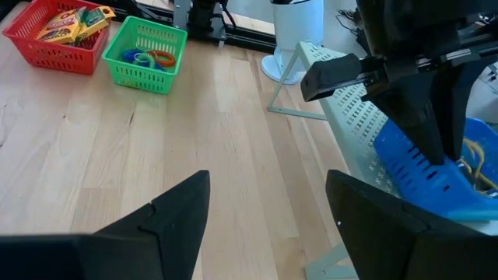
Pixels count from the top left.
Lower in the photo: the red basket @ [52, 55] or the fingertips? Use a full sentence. In the photo, the fingertips appear lower than the red basket @ [52, 55].
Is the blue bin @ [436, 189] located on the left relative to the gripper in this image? no
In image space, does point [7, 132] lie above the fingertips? Yes.
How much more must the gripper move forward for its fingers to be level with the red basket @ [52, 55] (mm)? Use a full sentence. Only counting the approach direction, the red basket @ [52, 55] is forward of the fingertip plane by 311 mm.
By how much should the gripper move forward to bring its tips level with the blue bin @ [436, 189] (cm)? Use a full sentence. The forward distance from the fingertips along the tool axis to the blue bin @ [436, 189] is 8.6 cm.
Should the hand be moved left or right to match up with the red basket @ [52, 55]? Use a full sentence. Compared with the jaws, the red basket @ [52, 55] is off to the left.
